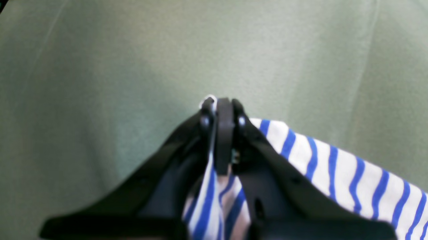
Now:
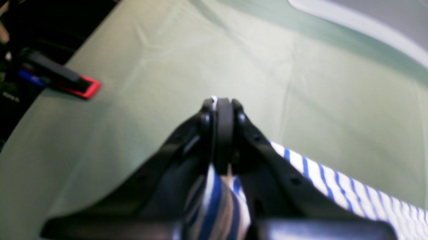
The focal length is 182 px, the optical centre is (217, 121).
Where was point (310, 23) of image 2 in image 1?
out of view
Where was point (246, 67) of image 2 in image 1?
out of view
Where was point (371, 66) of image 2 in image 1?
out of view
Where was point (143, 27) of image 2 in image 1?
out of view
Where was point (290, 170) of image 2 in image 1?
on the gripper
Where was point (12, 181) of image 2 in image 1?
out of view
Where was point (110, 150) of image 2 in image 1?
[80, 62]
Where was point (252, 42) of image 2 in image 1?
out of view
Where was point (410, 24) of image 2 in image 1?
out of view
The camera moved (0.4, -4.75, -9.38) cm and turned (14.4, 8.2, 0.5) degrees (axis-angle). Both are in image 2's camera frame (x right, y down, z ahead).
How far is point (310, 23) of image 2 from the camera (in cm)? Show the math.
Match in image 1: out of view, so can't triangulate
Estimated depth: about 38.6 cm
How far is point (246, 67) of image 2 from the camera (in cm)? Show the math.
Match in image 1: out of view, so can't triangulate
Estimated depth: about 31.2 cm
